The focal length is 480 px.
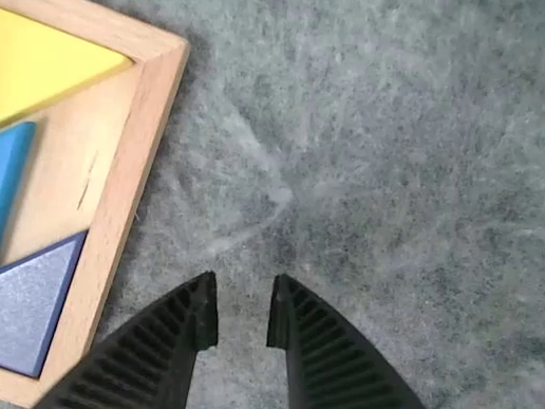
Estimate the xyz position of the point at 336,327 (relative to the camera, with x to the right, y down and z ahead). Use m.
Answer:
(0.014, 0.028, 0.109)

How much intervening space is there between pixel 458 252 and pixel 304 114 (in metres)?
0.067

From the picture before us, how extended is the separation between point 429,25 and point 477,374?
0.113 meters

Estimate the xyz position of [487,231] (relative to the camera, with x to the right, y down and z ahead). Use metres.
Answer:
(0.069, 0.009, 0.159)

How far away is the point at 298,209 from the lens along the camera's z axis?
0.502 ft

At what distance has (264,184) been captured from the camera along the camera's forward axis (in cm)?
15.1

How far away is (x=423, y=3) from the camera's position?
0.150 meters

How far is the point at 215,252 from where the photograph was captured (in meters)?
0.152

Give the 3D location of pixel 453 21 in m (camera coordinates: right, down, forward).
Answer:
(0.055, -0.056, 0.152)

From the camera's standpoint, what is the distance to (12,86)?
135 millimetres

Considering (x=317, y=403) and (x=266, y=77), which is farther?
(x=266, y=77)

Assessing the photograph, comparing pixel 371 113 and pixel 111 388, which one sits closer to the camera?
pixel 111 388

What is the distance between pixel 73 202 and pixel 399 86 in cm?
10.7

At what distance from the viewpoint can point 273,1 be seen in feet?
0.479

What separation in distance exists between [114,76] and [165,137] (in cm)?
2.3

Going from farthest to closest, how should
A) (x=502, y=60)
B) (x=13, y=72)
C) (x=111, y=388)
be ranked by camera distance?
(x=502, y=60) > (x=13, y=72) > (x=111, y=388)

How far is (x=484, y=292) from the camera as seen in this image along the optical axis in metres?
0.161

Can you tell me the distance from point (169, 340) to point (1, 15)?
103 millimetres

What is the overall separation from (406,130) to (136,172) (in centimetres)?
8.4

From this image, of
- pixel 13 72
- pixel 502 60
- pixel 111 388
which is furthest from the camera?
pixel 502 60

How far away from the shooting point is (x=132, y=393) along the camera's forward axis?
0.286 feet

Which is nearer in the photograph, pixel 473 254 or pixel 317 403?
pixel 317 403

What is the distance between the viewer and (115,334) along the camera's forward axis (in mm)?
101
